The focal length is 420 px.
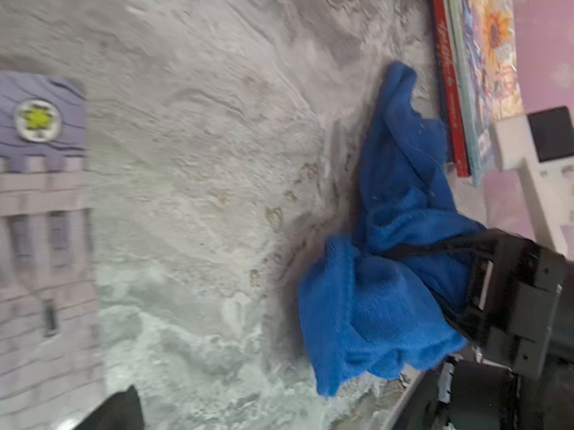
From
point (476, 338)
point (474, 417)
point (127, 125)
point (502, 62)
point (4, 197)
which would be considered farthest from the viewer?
point (502, 62)

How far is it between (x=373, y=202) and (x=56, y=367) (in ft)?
0.640

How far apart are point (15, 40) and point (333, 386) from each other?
21.2 centimetres

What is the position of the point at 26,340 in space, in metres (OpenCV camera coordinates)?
(-0.085, 0.038, 0.158)

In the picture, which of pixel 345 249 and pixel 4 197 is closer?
pixel 4 197

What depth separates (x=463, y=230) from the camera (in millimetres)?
268

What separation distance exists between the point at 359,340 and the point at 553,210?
0.140 metres

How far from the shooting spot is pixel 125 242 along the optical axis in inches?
7.14

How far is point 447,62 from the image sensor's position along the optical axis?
426mm

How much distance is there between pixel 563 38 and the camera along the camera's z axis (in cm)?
53.2

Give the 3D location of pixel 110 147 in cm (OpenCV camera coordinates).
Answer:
(-6.8, -2.6, 17.6)

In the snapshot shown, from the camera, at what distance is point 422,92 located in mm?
413

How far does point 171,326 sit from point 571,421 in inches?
6.23

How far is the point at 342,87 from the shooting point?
0.985ft

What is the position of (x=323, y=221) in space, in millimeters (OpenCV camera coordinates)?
(27, 3, 284)

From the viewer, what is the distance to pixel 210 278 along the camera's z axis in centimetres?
21.4

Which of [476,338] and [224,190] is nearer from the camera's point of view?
[224,190]

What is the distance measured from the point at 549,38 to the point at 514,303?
1.634 ft

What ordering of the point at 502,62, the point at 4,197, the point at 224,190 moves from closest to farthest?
1. the point at 4,197
2. the point at 224,190
3. the point at 502,62

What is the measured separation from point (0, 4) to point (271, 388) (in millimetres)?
205

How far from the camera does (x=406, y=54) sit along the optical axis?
384 millimetres

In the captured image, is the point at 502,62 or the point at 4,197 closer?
the point at 4,197

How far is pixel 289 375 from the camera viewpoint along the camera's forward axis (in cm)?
26.0
